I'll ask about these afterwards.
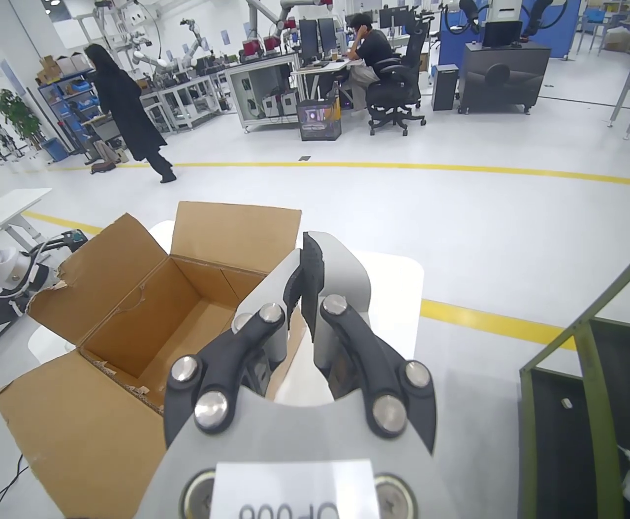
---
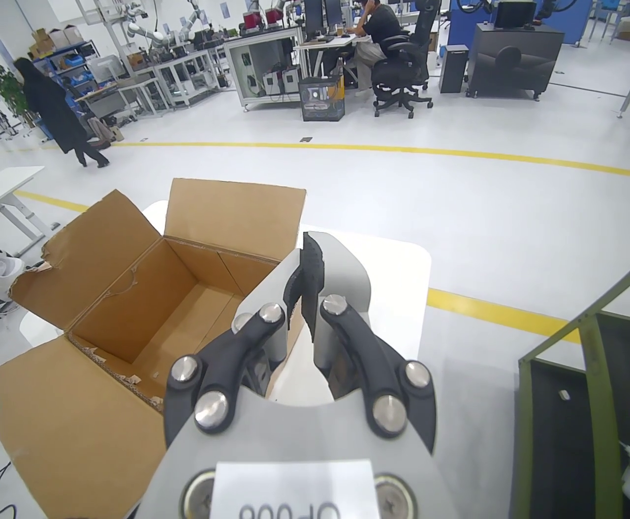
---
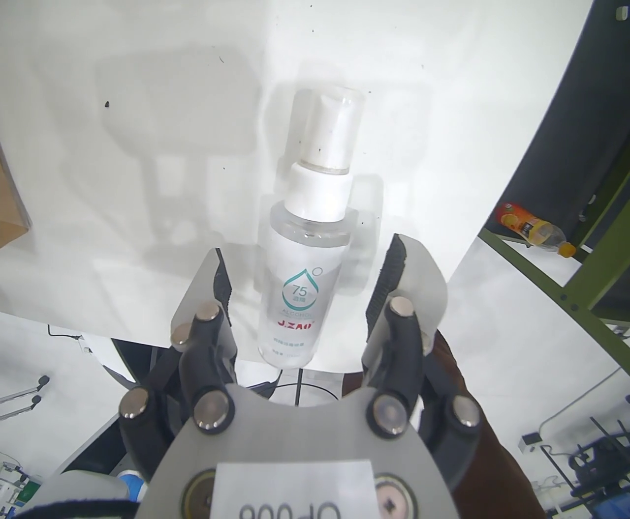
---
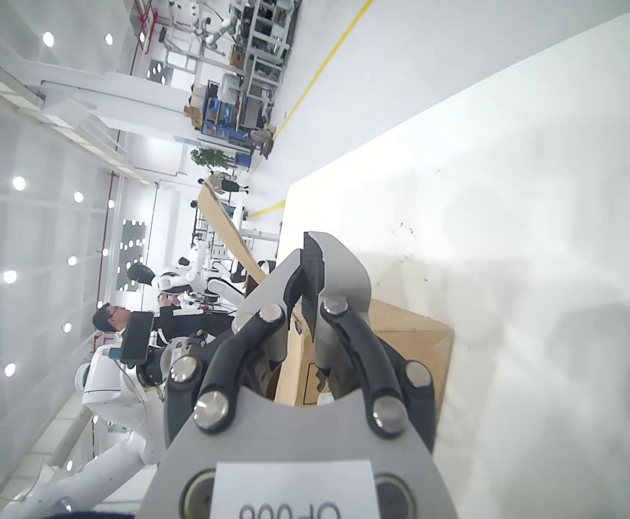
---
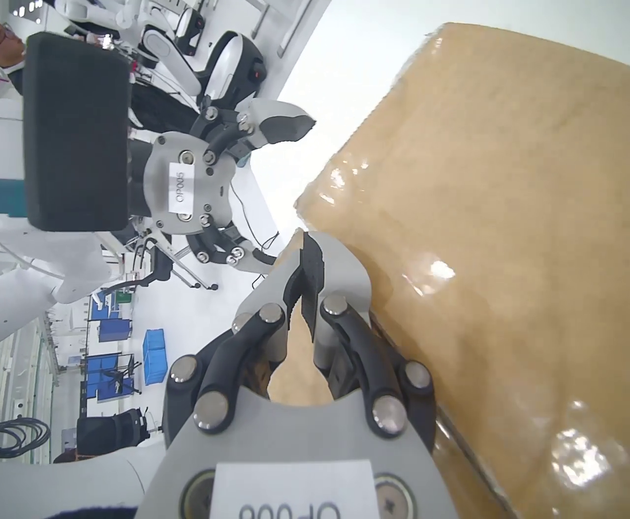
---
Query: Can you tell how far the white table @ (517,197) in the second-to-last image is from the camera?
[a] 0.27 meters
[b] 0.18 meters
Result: b
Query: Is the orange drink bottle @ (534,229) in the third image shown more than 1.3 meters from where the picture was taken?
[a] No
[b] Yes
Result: a
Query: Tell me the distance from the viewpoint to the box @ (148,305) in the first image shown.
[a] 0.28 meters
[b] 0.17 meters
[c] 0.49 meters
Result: c
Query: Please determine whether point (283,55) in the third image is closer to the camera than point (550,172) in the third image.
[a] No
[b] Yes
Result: b
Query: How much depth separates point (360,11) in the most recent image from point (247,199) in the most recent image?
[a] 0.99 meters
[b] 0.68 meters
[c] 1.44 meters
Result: c
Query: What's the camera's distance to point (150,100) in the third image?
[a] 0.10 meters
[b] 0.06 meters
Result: a
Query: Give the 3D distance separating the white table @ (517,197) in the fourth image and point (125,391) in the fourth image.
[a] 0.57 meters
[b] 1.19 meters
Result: a
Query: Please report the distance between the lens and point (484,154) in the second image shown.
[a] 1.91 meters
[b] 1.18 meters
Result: a
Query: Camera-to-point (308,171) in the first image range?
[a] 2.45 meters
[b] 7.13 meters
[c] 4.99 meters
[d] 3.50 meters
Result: a
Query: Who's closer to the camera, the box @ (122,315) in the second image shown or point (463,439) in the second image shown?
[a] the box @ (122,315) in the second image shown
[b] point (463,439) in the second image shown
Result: a
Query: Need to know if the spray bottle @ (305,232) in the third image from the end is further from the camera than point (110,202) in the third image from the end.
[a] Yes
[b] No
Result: b
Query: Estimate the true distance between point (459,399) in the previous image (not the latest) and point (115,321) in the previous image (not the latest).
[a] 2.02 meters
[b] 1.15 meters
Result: a
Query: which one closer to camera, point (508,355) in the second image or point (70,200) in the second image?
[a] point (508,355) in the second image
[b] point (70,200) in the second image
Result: a
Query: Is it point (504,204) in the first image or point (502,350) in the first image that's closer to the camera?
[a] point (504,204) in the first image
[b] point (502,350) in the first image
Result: b
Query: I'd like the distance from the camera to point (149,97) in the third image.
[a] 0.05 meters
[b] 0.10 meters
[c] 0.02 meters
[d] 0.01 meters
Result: b
